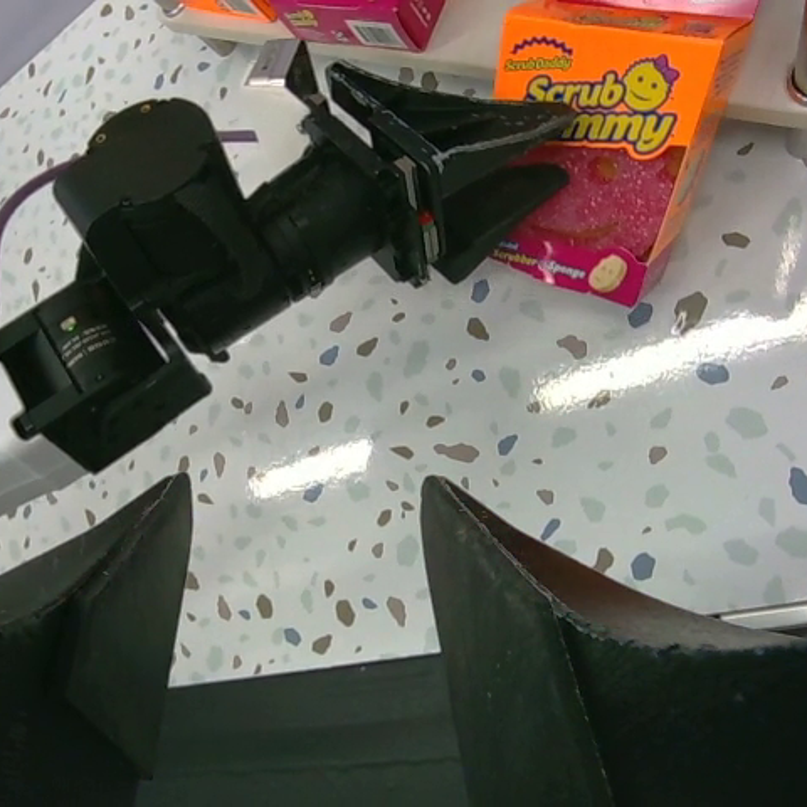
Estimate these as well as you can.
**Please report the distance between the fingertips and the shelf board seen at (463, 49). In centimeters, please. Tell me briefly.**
Distance is 35.3cm.

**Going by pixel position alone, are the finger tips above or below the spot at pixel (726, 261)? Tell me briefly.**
The finger tips appear below the spot at pixel (726, 261) in the 2D image.

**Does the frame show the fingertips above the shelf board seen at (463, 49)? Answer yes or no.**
No.

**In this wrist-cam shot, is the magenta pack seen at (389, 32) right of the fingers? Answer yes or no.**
yes

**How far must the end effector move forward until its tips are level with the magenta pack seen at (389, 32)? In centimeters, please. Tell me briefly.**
35.3cm from the fingertips.

